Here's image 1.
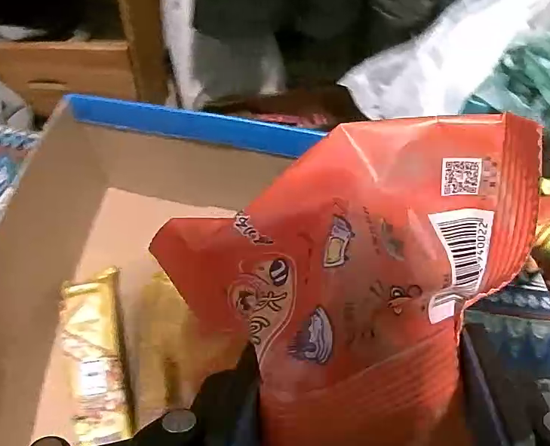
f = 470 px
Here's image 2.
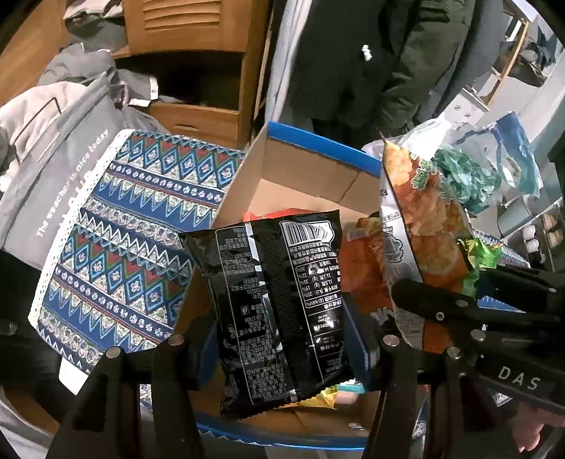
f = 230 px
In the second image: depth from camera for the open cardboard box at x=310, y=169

Approximately 11.5 inches.

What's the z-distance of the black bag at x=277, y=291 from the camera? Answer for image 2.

Approximately 4.1 inches.

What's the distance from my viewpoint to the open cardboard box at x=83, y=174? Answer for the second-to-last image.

Approximately 13.1 inches.

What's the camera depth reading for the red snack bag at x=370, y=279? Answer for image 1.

Approximately 3.7 inches.

